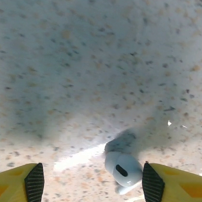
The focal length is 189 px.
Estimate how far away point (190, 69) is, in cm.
8.7
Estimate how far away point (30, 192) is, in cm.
7.7
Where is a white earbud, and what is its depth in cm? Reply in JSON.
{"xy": [123, 170], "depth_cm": 9.5}
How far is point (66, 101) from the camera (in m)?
0.10
